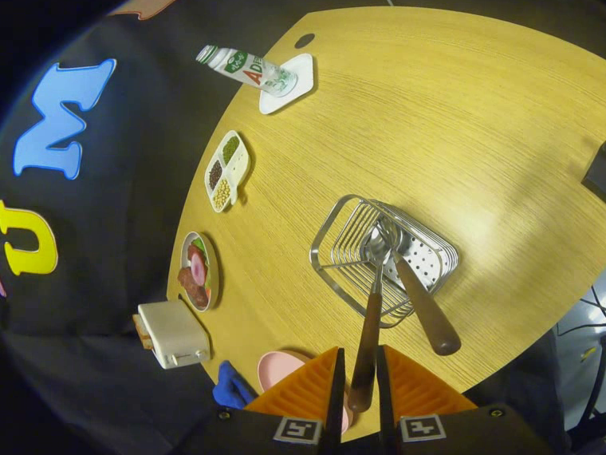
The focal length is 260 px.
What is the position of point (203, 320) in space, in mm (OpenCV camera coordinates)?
(-277, 268, 621)

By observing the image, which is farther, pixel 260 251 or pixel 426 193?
pixel 260 251

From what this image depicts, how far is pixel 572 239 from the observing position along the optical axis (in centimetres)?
13.7

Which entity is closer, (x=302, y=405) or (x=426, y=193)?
(x=302, y=405)

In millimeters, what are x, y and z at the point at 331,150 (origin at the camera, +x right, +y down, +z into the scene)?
(36, -127, 361)

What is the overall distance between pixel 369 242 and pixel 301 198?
0.14m

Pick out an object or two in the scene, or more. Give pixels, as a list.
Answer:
- slim brown handle (365, 350)

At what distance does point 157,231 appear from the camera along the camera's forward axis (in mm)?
773

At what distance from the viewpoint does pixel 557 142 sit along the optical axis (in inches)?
5.86

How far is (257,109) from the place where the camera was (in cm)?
53.8

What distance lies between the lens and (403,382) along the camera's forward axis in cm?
8.7

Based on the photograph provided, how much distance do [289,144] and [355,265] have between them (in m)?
0.27

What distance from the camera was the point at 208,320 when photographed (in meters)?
0.60

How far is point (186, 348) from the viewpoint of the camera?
1.752ft

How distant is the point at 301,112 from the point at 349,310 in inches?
14.90

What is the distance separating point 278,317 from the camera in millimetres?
402

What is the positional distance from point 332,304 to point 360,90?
0.36m

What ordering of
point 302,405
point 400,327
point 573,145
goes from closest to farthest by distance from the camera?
point 302,405, point 573,145, point 400,327
